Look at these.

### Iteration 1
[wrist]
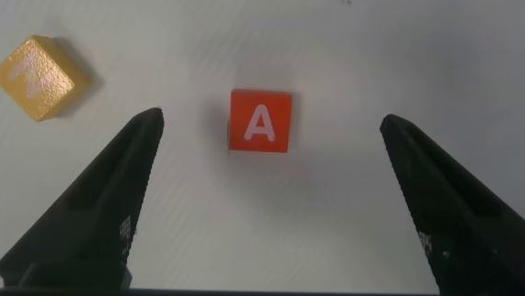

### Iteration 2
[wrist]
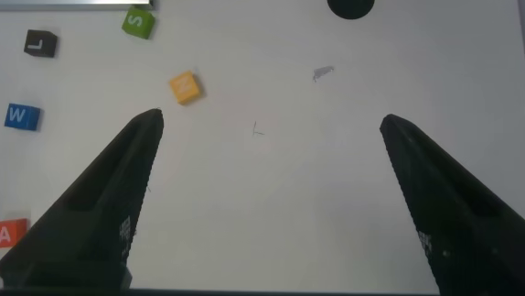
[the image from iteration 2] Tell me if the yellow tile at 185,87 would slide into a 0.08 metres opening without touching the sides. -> yes
